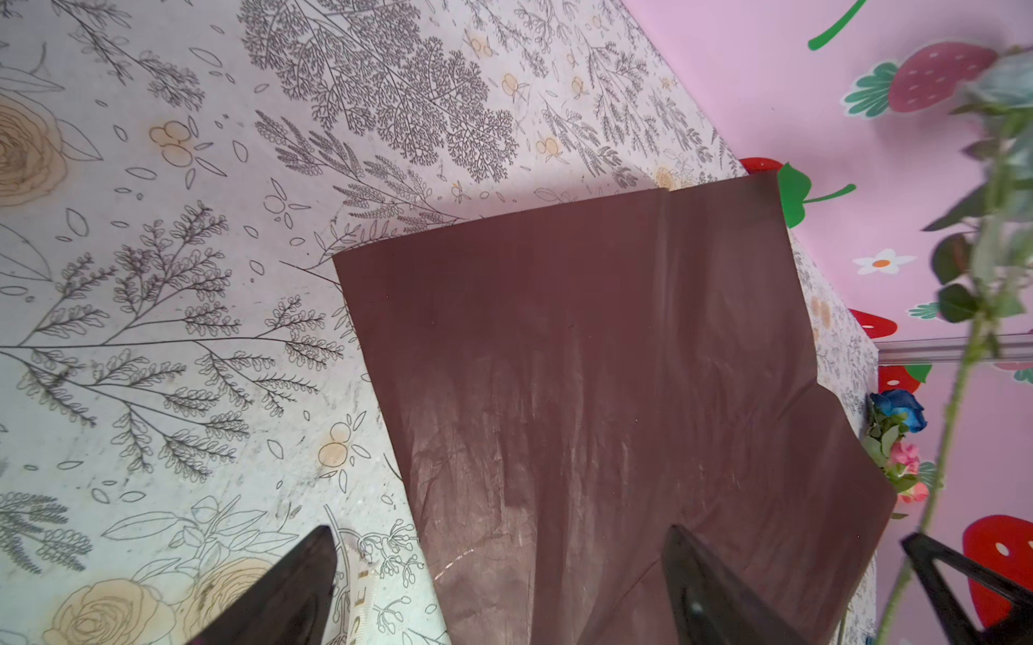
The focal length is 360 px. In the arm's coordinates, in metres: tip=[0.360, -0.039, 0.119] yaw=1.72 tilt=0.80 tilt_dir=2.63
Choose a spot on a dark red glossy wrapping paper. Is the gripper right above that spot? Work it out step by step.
Dark red glossy wrapping paper: pixel (586, 343)
Spot straight below the gripper: (385, 471)
Offset right in the image: about 0.141 m
Offset up in the image: about 0.070 m
Image right, in the arm's axes = (cos(yaw), sin(yaw)) = (cos(1.72), sin(1.72)) = (-0.149, 0.989)
Image up, in the arm's axes = (-sin(yaw), cos(yaw)) = (-0.989, -0.149)
Move = offset right * image right + offset up * image up = 0.141 * (-0.149, 0.989) + 0.070 * (-0.989, -0.149) = (-0.090, 0.129) m
Goal = tip + move = (0.360, -0.039) + (-0.090, 0.129) = (0.270, 0.090) m
Length of the move = sqrt((-0.090)^2 + 0.129^2) = 0.157 m
Lined up (within 0.02 m)? 0.157 >= 0.02, so no
